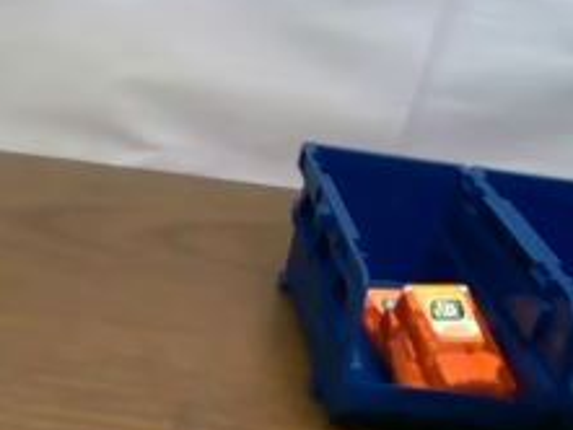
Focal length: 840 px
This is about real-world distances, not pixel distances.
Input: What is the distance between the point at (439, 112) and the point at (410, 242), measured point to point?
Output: ~0.144 m
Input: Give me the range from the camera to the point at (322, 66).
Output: ~0.601 m
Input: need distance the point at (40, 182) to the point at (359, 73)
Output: ~0.231 m
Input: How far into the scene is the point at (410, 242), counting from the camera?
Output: ~0.520 m
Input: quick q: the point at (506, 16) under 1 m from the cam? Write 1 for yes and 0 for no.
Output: 1
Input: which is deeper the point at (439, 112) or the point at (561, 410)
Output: the point at (439, 112)
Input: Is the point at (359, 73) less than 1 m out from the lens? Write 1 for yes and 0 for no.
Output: 1
